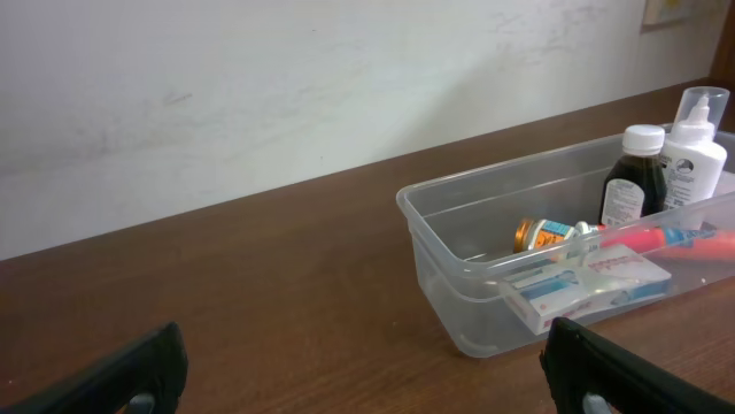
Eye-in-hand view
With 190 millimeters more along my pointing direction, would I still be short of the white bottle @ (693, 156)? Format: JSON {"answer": true}
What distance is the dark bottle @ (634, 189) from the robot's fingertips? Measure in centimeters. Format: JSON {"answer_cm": 36.6}
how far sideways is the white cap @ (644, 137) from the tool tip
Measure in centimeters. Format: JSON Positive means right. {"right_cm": 25.1}
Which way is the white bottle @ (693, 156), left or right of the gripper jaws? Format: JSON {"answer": "right"}
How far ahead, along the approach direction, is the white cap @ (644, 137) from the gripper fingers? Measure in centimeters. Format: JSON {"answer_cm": 25.9}
